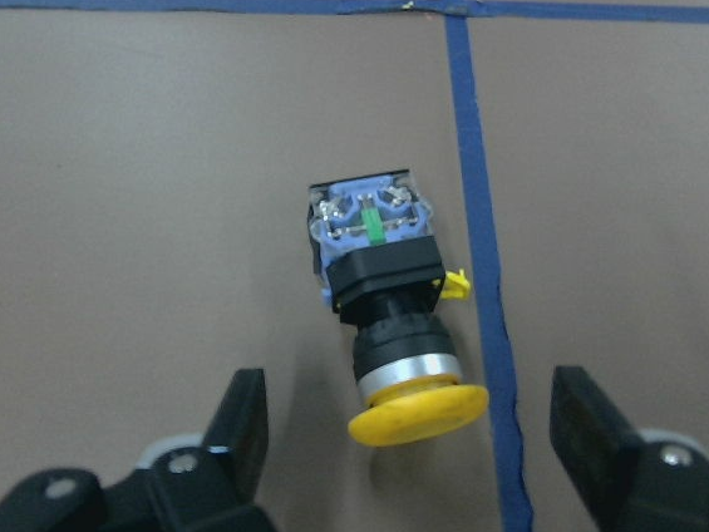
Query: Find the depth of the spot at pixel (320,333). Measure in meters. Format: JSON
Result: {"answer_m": 0.188}
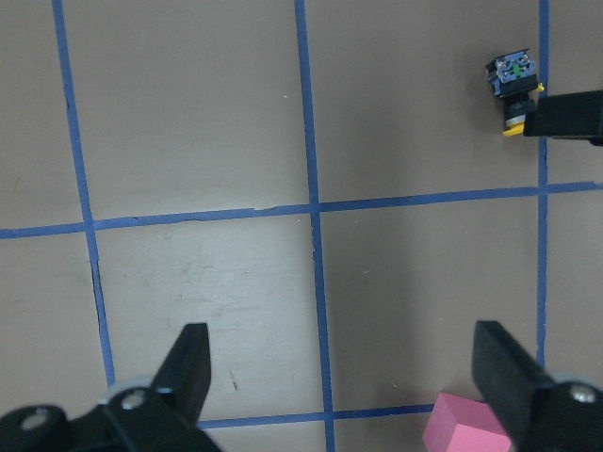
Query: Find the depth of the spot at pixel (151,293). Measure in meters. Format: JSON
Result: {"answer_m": 0.475}
